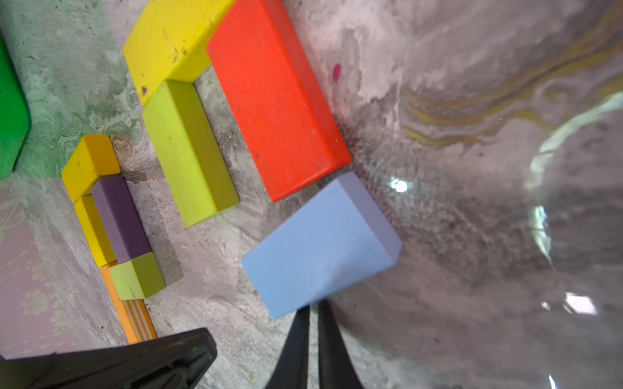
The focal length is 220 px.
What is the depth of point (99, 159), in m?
0.16
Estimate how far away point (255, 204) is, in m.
0.10
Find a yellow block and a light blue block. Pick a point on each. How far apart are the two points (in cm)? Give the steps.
Yellow block: pixel (172, 44), depth ≈ 9.0 cm
Light blue block: pixel (320, 245), depth ≈ 7.2 cm
Difference across the image ≈ 9.5 cm
Depth difference = 9.0 − 7.2 = 1.8 cm
Distance = √(difference across the image² + depth difference²) = √(9.5² + 1.8²) = 9.7 cm
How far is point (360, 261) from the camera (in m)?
0.07
